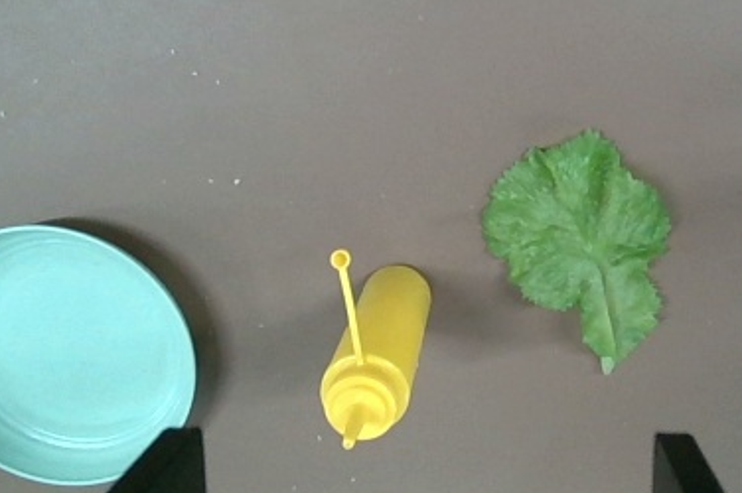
In the camera image, which way does the gripper travel when it goes straight from the lettuce leaf at (575, 227) over to the yellow squeeze bottle at (366, 387): right or left?
Left
To narrow the gap between the yellow squeeze bottle at (366, 387) and the lettuce leaf at (575, 227) by nudging only the lettuce leaf at (575, 227), which side of the lettuce leaf at (575, 227) do you touch, right or left, in the camera's view?
Right
